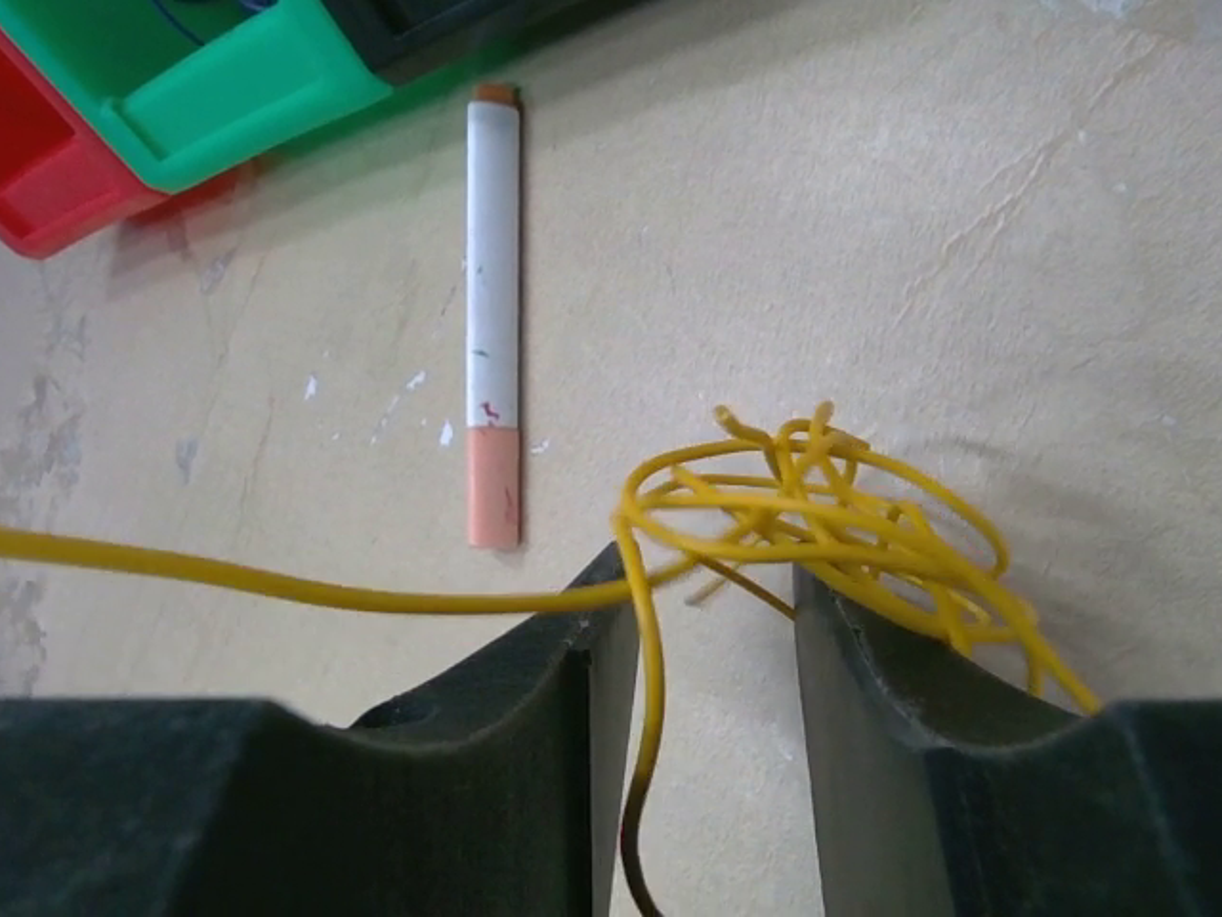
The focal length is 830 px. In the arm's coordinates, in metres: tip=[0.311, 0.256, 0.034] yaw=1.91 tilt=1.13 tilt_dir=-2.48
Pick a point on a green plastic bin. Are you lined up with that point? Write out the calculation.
Green plastic bin: at (188, 106)
Spot straight below the gripper: (785, 560)
Offset right in the picture ≈ -0.173 m
Offset up in the picture ≈ 0.135 m
Picture right, in the arm's axes = (cos(yaw), sin(yaw)) = (cos(1.91), sin(1.91)) = (-0.333, 0.943)
Picture up, in the arm's axes = (-sin(yaw), cos(yaw)) = (-0.943, -0.333)
Move = offset right × picture right + offset up × picture up = -0.173 × (-0.333, 0.943) + 0.135 × (-0.943, -0.333) = (-0.070, -0.208) m
Target = tip + move = (0.311, 0.256) + (-0.070, -0.208) = (0.241, 0.048) m
Distance to move = √((-0.070)² + (-0.208)²) = 0.219 m
Lined up (within 0.02 m)? 0.219 ≥ 0.02, so no
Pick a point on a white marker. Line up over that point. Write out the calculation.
White marker: at (491, 113)
Spot straight below the gripper: (785, 560)
Offset right in the picture ≈ -0.078 m
Offset up in the picture ≈ 0.118 m
Picture right, in the arm's axes = (cos(yaw), sin(yaw)) = (cos(1.91), sin(1.91)) = (-0.333, 0.943)
Picture up, in the arm's axes = (-sin(yaw), cos(yaw)) = (-0.943, -0.333)
Move = offset right × picture right + offset up × picture up = -0.078 × (-0.333, 0.943) + 0.118 × (-0.943, -0.333) = (-0.085, -0.113) m
Target = tip + move = (0.311, 0.256) + (-0.085, -0.113) = (0.226, 0.143) m
Distance to move = √((-0.085)² + (-0.113)²) = 0.141 m
Lined up before the move (within 0.02 m)? 0.141 ≥ 0.02, so no
